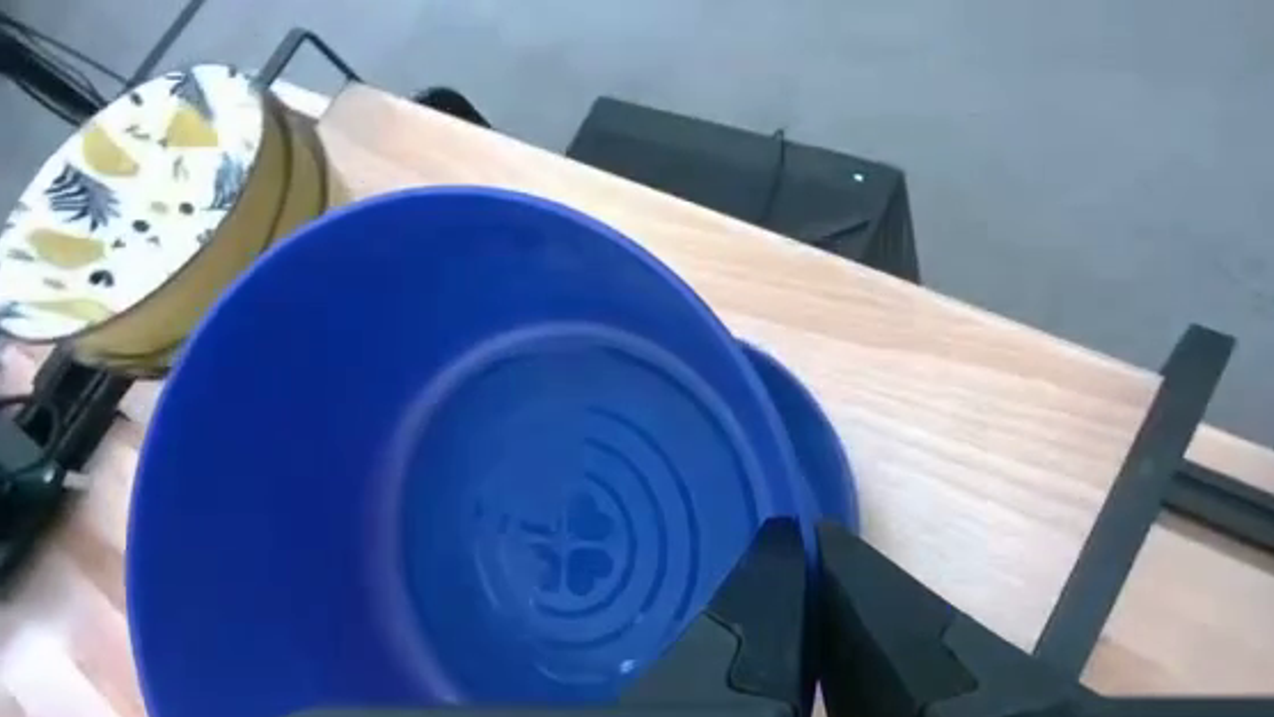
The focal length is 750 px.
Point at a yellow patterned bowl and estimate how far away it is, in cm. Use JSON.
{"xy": [189, 175], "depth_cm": 30.0}
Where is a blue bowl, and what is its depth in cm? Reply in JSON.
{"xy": [468, 470], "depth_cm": 15.5}
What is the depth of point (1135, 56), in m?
1.239
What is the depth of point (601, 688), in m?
0.145
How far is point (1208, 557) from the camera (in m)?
0.325
